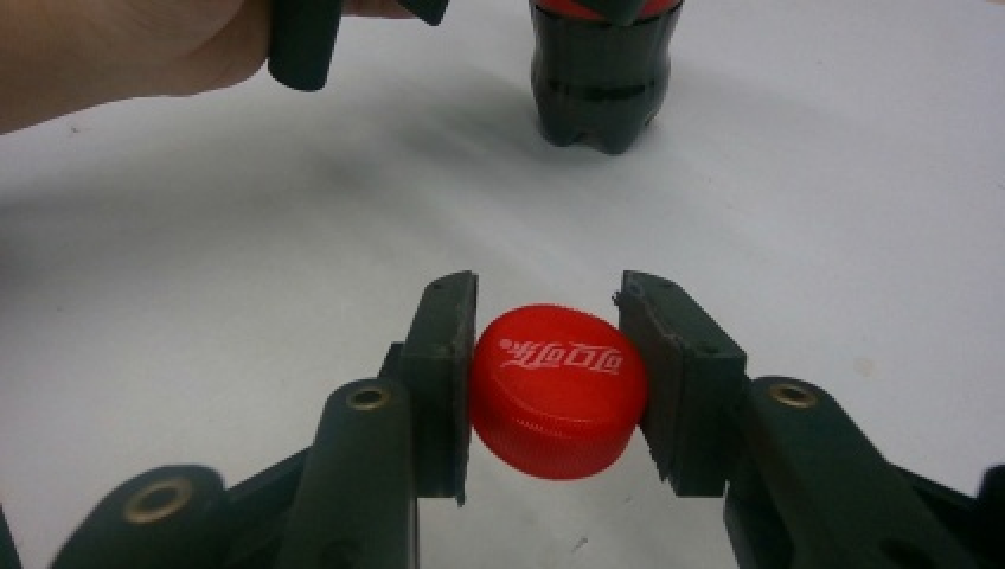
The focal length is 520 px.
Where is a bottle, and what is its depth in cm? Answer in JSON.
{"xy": [600, 60], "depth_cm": 19.9}
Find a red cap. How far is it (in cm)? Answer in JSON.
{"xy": [555, 366], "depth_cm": 7.4}
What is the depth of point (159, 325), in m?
0.20
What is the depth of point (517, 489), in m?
0.15
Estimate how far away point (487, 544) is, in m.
0.14
